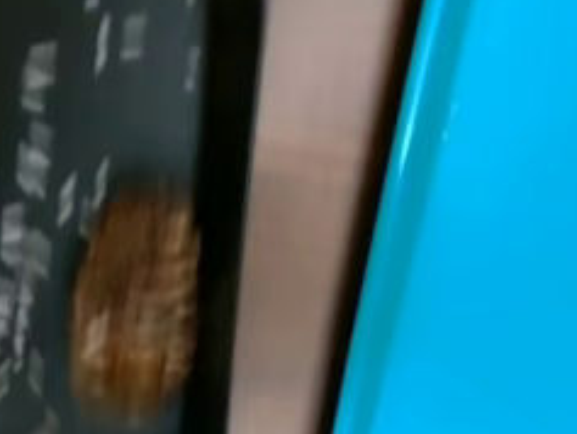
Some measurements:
**Compute the real length of the brown food scrap seen at <132, 308>.**
approximately 6.1 cm

**What's the minimum gripper opening that fits around the brown food scrap seen at <132, 308>?**
approximately 3.2 cm

